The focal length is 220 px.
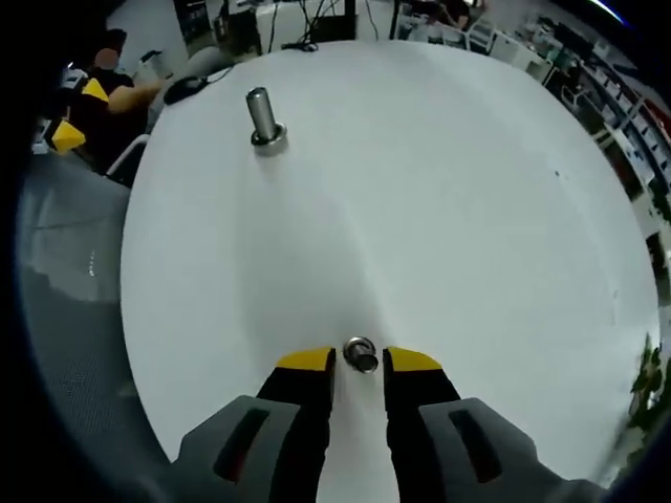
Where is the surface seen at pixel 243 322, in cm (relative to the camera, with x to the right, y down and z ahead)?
(-7.5, 5.1, 13.7)

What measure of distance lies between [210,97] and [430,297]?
1.386 feet

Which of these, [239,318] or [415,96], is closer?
[239,318]

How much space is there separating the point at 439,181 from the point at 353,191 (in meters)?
0.080

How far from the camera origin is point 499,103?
265 millimetres

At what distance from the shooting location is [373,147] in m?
0.196

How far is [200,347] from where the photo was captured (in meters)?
0.127

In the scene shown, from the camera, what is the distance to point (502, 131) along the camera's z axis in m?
0.227

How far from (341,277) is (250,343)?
3.15 inches

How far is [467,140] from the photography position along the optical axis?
20.9 cm

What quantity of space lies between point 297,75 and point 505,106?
0.365 metres

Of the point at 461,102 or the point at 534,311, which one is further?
the point at 461,102

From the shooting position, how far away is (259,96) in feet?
0.444

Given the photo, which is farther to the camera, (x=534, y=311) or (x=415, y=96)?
(x=415, y=96)

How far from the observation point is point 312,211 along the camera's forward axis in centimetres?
16.9

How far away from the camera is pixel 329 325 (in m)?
0.139

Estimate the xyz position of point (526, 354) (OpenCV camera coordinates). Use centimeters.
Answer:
(14.9, 8.9, 12.8)
